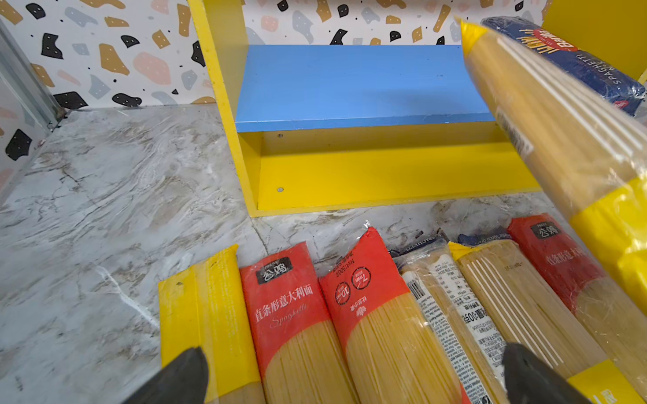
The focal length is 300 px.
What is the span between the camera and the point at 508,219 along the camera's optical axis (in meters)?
0.414

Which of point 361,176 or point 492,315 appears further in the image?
point 361,176

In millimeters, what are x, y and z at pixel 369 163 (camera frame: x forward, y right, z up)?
(483, 78, 58)

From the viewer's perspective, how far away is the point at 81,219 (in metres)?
0.437

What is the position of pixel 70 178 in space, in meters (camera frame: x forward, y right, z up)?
(0.491, -0.374, 0.035)

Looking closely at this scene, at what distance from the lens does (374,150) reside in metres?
0.503

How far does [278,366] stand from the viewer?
0.281 meters

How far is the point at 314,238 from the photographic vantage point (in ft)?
1.327

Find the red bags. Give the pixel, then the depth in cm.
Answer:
(305, 331), 29.4 cm

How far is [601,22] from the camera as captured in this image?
363 millimetres

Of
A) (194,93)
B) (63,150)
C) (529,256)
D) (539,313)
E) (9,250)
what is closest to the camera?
(539,313)

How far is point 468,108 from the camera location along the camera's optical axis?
1.125ft

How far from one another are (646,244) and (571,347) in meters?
0.155

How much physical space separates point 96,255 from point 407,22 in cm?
64.0

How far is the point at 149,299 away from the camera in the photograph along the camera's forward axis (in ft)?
1.174

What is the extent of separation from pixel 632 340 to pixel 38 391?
22.89 inches

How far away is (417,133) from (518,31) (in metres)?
0.209

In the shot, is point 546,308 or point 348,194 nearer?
point 546,308
